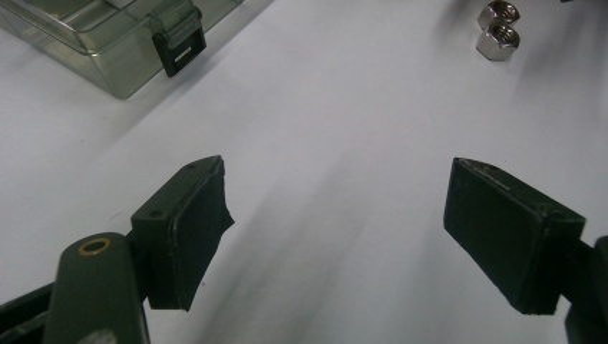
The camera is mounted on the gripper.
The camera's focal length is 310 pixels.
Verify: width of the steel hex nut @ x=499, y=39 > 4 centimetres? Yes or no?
No
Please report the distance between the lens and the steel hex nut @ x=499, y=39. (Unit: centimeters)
19.4 centimetres
